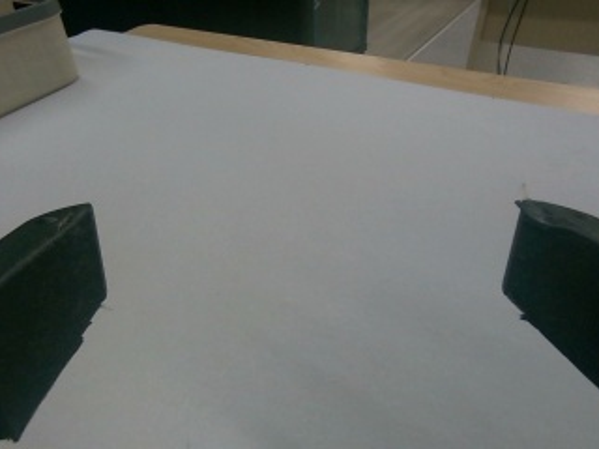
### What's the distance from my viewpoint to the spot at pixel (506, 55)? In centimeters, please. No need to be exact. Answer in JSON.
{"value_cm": 140}

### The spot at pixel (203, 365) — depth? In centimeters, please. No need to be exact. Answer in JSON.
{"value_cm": 20}

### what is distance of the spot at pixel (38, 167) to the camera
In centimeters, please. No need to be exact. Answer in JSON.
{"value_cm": 34}

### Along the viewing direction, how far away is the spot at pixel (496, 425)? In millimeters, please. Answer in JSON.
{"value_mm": 175}

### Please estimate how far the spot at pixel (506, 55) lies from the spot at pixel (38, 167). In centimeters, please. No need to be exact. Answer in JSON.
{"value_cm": 149}

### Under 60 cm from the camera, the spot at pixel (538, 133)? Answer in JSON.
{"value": true}

